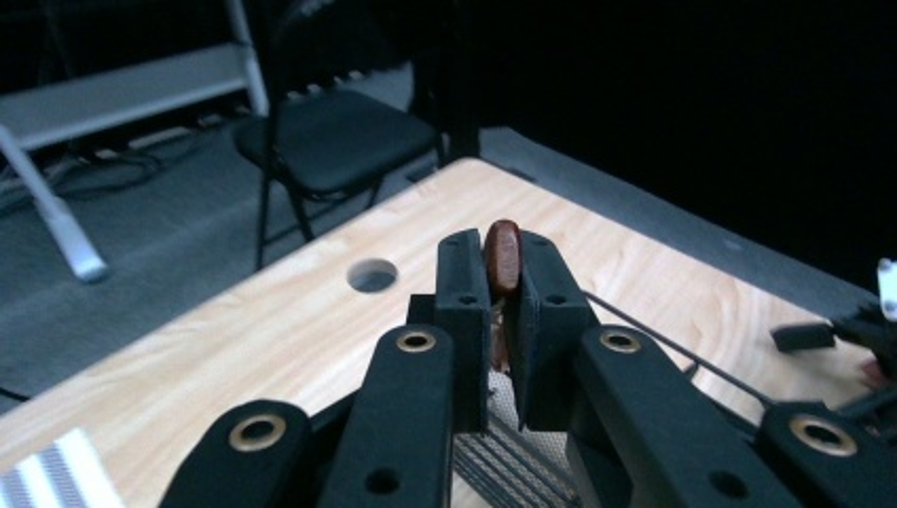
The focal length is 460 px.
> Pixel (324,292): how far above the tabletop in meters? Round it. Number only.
0.00
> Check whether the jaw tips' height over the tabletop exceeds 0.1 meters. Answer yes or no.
yes
